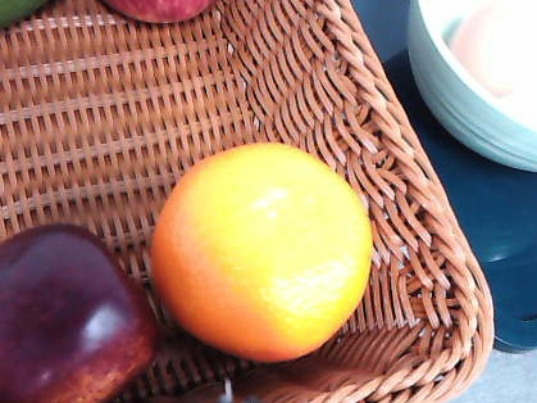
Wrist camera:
If the arm adds an item to the left end of the row formed by the red apple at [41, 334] and the orange at [260, 245], which one does it go next to, the orange at [260, 245] or the red apple? The red apple
If I put my fingers on the left side of the orange at [260, 245], from the camera's view, are they between the orange at [260, 245] and the red apple? Yes
Measuring in pixels up from the bottom edge of the photo, is the orange at [260, 245] at a greater height than the red apple? Yes
If a printer prints this photo starting from its bottom edge, which of the orange at [260, 245] or the red apple gets printed first? The red apple
